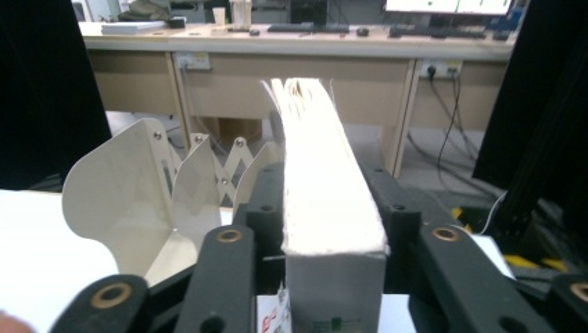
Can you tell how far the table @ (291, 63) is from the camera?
~145.1 centimetres
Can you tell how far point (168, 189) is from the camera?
~39.2 centimetres
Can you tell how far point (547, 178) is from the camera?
~115.5 centimetres
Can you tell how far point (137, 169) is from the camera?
~33.9 centimetres
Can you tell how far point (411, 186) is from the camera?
~166.3 centimetres
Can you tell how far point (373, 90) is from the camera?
~147.2 centimetres
